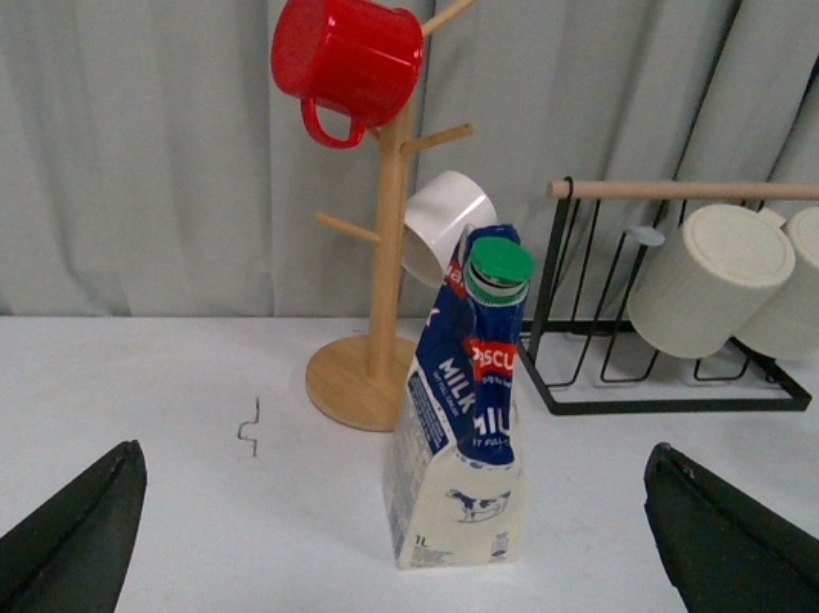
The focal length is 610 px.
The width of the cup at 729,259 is 7.9 centimetres.
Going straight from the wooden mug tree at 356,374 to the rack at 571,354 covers 21.3 centimetres.
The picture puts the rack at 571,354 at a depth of 58.0 centimetres.
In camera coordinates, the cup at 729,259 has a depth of 41.3 centimetres.
